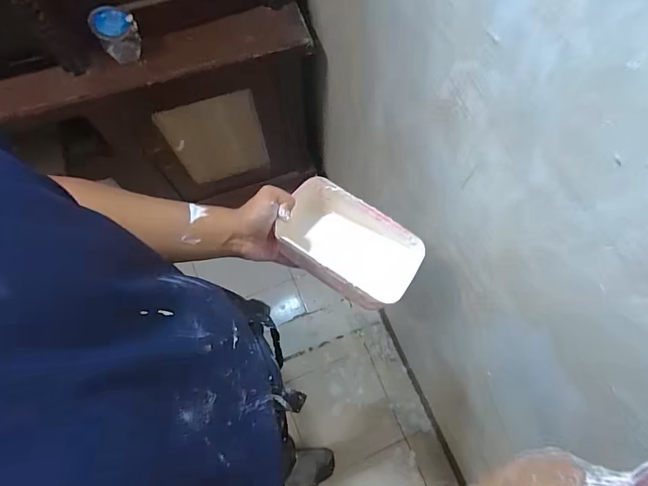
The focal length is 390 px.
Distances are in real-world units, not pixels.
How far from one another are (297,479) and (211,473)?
99.9cm

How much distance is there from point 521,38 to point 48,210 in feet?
1.248

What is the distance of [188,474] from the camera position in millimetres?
248

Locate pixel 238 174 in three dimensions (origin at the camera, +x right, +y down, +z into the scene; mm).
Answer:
(-229, -186, 1088)

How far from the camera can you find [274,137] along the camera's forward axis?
3.347 ft

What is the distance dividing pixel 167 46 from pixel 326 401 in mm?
1018

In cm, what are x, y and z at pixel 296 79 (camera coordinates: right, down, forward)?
(-5.9, -36.6, 89.0)

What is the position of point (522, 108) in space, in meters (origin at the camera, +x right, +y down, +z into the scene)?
(0.188, -0.128, 0.363)

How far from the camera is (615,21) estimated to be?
0.256 meters

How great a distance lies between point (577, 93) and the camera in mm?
304

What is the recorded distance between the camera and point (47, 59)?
78.3 cm

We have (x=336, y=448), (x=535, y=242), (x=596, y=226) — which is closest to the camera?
(x=596, y=226)

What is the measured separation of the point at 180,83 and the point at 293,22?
26.7cm

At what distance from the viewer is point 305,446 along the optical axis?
1.173m

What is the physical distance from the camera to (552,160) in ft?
1.151

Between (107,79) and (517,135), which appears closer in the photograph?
(517,135)

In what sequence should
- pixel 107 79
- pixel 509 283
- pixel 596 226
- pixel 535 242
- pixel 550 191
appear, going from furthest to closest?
pixel 107 79 > pixel 509 283 > pixel 535 242 > pixel 550 191 > pixel 596 226

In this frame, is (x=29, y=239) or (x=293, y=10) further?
(x=293, y=10)

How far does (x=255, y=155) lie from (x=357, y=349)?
677 millimetres

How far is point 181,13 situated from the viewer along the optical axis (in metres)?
0.803

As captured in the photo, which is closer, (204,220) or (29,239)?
(29,239)

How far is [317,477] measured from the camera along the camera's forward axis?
113.2cm

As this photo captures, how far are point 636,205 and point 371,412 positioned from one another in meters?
1.066
